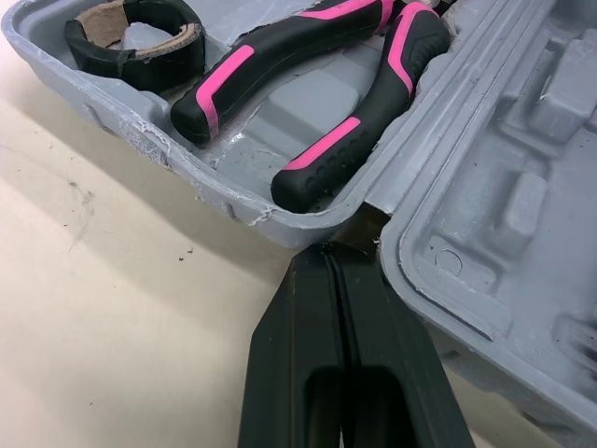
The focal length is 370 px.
Q1. Pixel x=25, y=266 nearer to the lens than pixel x=569, y=169?
A. Yes
B. No
A1. A

Q2. Pixel x=180, y=84 nearer to the lens than pixel x=491, y=302?
A. No
B. Yes
A2. A

Q3. How far does pixel x=82, y=222 lie from the point of view of this shot?
A. 5 cm
B. 22 cm
C. 10 cm
A3. C

Q4. What depth would a depth sensor at the camera report for pixel x=232, y=214?
A. 15 cm
B. 10 cm
A4. B

